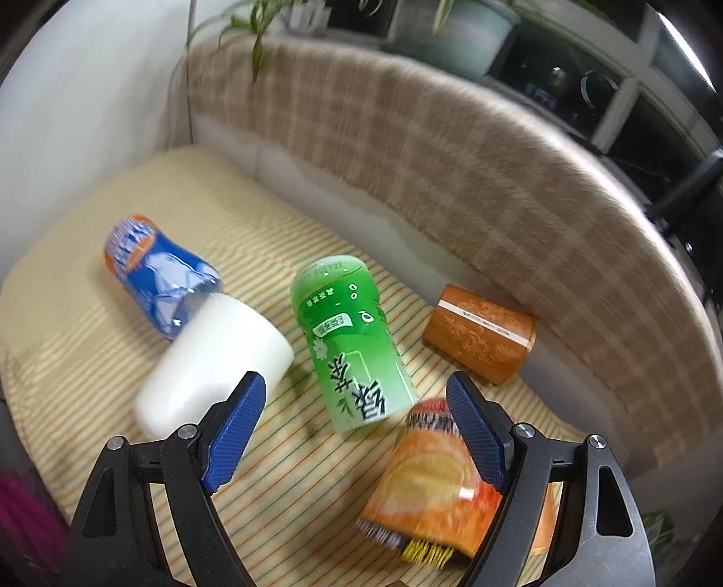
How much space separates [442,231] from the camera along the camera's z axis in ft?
0.741

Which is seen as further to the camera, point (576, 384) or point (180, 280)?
point (576, 384)

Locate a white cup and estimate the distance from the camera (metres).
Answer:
(212,366), 0.128 metres

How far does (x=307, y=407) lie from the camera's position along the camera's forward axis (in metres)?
0.193

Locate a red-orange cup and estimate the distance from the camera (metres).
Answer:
[429, 483], 0.115 metres

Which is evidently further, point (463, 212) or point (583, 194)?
point (463, 212)

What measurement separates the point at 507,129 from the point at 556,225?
0.076 metres

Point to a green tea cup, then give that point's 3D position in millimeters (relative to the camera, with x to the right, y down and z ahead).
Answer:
(350, 347), at (-4, 28, 165)

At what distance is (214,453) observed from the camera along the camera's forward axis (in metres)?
0.066

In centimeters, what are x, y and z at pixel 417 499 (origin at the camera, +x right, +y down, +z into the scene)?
(3.0, 10.0, 11.1)

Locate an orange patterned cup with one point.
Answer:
(481, 334)

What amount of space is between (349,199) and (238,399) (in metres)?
0.231

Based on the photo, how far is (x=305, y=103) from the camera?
0.734 feet

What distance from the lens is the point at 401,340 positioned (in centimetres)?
24.4

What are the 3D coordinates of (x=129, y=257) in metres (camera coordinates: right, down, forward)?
(-0.175, -0.033, 0.160)

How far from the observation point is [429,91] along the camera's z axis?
0.512 ft

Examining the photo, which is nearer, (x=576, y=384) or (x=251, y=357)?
(x=251, y=357)

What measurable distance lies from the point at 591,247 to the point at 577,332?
0.265 feet

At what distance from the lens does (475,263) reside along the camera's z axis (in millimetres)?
223

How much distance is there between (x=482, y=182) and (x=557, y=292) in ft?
0.351

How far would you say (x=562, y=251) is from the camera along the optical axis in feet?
0.534
